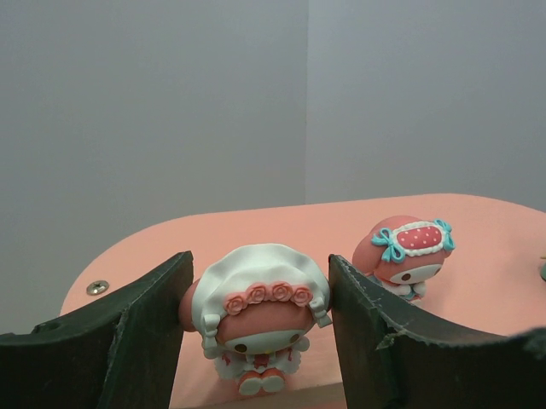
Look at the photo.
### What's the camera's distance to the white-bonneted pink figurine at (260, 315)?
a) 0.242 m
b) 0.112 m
b)

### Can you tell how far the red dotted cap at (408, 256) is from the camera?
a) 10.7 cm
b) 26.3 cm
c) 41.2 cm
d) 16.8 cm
d)

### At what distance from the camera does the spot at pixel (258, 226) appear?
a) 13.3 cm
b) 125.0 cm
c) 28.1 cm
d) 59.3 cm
c)

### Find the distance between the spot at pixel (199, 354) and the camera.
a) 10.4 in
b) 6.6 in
b)

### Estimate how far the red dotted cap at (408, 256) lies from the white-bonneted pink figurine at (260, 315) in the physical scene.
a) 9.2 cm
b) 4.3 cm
a)

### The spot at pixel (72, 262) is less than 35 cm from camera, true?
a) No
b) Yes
a)

